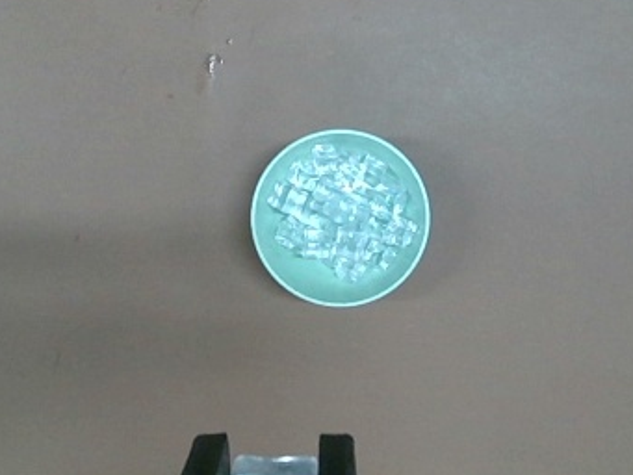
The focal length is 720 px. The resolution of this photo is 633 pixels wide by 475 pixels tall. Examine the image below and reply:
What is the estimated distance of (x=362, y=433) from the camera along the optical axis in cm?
62.0

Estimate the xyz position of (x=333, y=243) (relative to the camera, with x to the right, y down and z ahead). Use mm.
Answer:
(13, 5, 573)

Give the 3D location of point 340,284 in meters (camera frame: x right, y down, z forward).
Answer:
(0.019, 0.037, 0.573)

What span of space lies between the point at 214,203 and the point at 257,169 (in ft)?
0.147

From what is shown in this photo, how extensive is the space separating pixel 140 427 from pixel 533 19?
18.60 inches

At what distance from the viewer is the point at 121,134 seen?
0.586 meters

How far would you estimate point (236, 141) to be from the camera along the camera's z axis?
586mm

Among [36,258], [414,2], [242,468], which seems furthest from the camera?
[36,258]

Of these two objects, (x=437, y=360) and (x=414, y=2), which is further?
(x=437, y=360)

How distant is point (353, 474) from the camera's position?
142 mm

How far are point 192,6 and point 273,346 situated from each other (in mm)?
287

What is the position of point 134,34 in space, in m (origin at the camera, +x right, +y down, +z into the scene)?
(-0.147, -0.164, 0.574)

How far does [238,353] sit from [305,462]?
0.467m

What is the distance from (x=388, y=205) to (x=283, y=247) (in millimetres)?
90

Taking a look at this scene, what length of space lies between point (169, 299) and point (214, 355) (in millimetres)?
60

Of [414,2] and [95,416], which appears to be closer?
[414,2]

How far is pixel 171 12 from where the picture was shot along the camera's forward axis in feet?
1.874

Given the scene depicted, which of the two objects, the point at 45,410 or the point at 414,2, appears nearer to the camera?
the point at 414,2

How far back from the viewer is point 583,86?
57.3cm

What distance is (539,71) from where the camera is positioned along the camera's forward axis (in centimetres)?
57.2

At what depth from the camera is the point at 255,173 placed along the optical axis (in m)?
0.589

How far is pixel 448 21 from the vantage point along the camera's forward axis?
1.864 ft

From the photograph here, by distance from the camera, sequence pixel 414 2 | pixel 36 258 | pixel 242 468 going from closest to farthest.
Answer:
pixel 242 468, pixel 414 2, pixel 36 258
